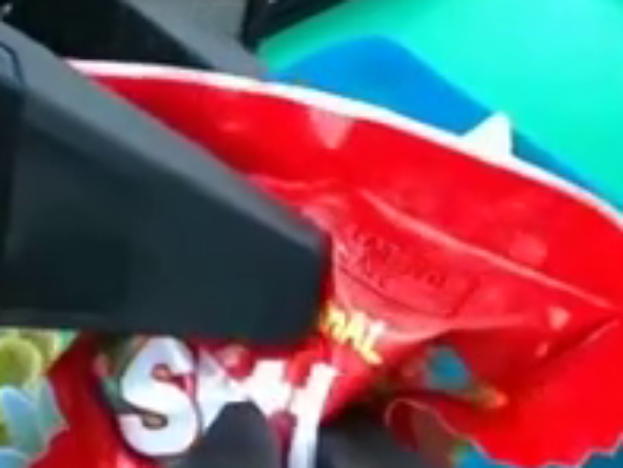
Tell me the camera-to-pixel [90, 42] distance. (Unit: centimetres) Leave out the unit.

14.9

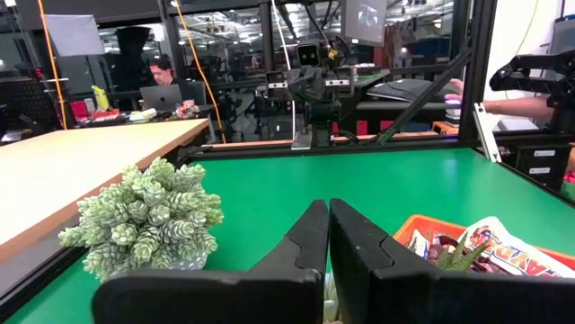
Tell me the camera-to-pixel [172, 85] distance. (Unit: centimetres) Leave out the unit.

235.3

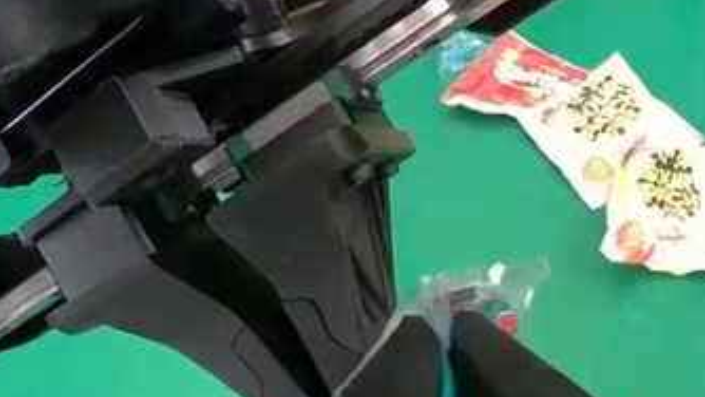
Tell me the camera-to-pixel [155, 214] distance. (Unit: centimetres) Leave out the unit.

13.5

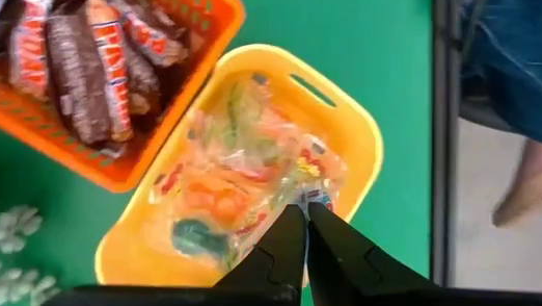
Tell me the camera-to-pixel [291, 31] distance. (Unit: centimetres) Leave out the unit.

23.1

